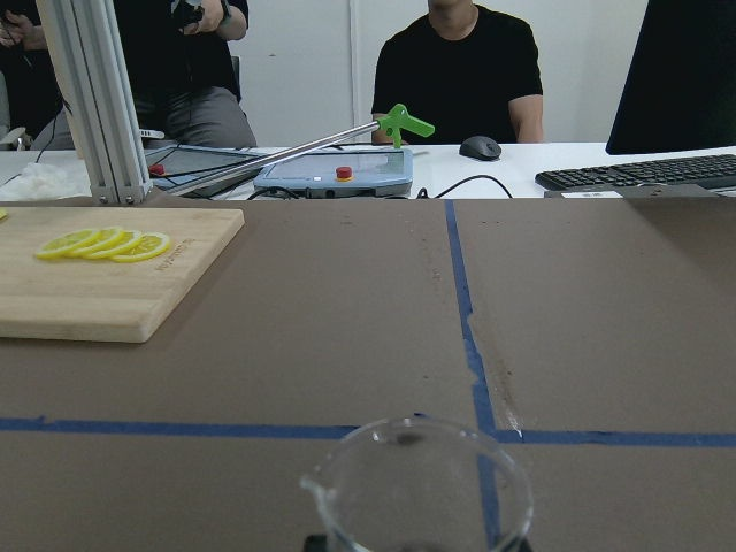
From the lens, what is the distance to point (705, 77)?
25.50 inches

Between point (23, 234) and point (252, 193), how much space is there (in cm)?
49.7

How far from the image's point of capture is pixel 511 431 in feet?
0.997

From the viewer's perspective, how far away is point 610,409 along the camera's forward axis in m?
0.318

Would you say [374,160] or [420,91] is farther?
[420,91]

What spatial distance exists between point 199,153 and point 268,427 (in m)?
0.980

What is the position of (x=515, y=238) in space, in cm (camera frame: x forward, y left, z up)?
(54.4, -15.0, 3.6)

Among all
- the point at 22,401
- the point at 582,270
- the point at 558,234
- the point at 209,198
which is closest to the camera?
the point at 22,401

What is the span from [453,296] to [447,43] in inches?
49.78

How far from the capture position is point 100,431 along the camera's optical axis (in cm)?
31.3

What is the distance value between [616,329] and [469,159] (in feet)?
2.761

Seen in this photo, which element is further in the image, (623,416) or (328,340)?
(328,340)

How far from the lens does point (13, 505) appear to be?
0.876ft

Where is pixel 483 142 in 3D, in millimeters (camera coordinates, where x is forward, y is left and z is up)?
(1194, -256, 297)

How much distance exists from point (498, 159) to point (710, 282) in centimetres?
76.7

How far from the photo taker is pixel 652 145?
2.241 ft

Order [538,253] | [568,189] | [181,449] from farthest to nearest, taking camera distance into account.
[568,189]
[538,253]
[181,449]

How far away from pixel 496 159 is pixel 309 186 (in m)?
0.450

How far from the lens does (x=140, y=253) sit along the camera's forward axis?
1.589 feet

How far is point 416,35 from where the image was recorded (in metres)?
1.538

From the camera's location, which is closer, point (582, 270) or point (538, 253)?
point (582, 270)

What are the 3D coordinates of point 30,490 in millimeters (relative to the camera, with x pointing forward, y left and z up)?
(276, 177, -113)

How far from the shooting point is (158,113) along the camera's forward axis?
1584mm
